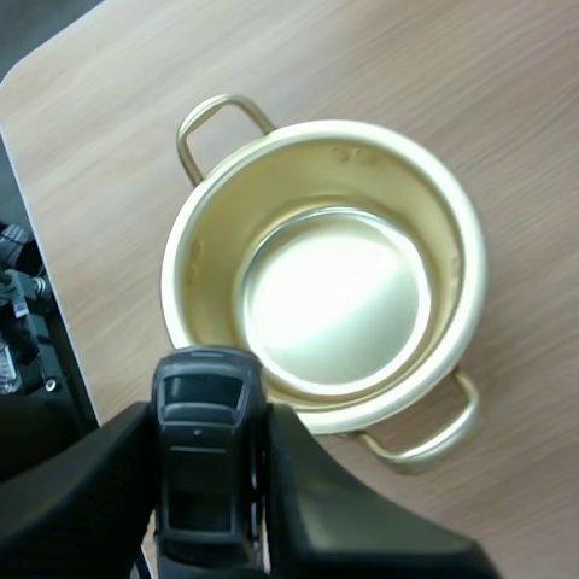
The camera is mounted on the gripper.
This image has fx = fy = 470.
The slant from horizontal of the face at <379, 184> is 78 deg.
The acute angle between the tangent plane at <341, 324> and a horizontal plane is 3 deg.
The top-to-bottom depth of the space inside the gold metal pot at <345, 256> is 65 millimeters.
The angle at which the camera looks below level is 69 deg.
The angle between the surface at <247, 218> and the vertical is 13 deg.
